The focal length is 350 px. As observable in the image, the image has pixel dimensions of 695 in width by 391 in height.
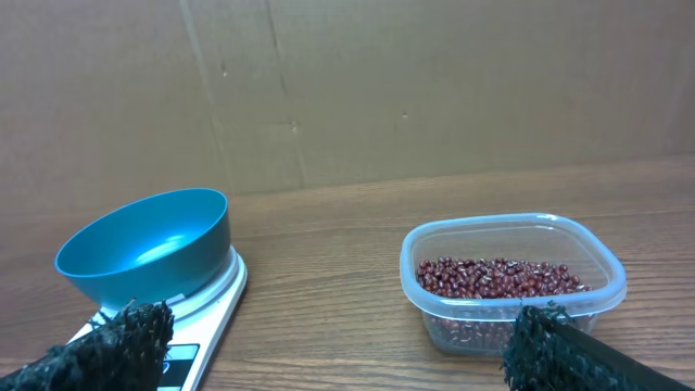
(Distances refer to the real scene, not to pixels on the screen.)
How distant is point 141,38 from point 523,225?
0.635m

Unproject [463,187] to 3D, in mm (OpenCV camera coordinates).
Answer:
(188, -10, 560)

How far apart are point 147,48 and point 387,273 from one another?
540 millimetres

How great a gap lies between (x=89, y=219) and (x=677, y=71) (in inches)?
40.02

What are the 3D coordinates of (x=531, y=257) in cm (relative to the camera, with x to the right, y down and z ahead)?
(17.6, 6.0, 33.1)

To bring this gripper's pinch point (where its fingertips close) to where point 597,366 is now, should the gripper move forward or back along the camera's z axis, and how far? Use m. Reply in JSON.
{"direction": "back", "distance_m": 0.029}

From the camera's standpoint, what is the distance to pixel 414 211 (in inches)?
20.29

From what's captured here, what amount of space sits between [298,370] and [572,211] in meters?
0.389

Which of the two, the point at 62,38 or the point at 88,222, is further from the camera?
the point at 88,222

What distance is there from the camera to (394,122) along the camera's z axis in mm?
587

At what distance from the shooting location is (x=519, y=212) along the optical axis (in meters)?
0.469

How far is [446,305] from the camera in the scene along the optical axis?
247 mm

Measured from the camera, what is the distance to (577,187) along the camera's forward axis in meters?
0.504

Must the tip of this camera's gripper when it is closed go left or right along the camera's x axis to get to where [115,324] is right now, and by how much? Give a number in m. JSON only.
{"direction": "left", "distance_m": 0.050}

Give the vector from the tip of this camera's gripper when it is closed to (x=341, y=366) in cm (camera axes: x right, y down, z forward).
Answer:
(-0.2, 11.2, 20.4)

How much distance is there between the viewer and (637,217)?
41.7 centimetres

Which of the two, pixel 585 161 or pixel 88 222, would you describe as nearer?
pixel 585 161

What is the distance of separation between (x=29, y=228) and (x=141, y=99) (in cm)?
35.7

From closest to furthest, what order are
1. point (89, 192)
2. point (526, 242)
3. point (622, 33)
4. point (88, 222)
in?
point (526, 242) < point (622, 33) < point (88, 222) < point (89, 192)

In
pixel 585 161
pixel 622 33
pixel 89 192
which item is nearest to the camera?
pixel 622 33

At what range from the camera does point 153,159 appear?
0.673m

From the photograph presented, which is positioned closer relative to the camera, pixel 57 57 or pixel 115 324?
pixel 115 324

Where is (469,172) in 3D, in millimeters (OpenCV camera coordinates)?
(215, -37, 605)

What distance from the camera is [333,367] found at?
0.298 metres

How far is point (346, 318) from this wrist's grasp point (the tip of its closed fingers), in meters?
0.266

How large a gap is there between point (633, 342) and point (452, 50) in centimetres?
42.5

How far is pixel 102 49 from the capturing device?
1.961 feet
